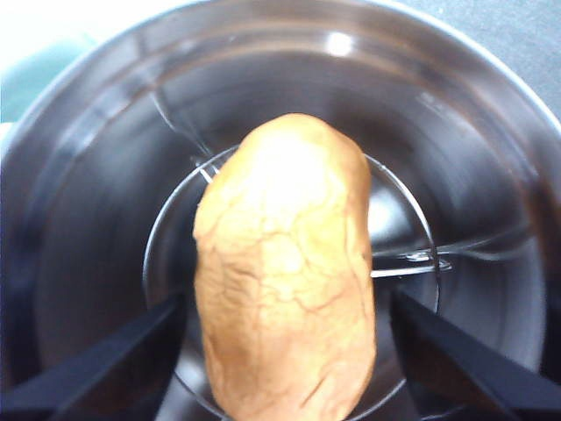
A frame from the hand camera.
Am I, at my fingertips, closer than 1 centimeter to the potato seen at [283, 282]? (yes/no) No
